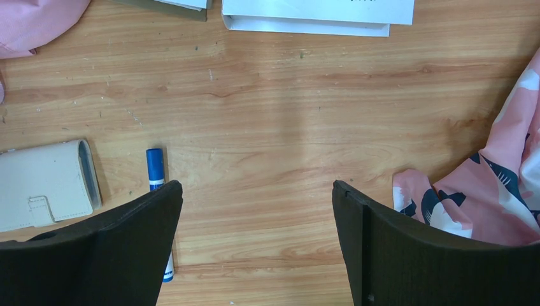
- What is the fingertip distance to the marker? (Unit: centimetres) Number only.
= 16.4
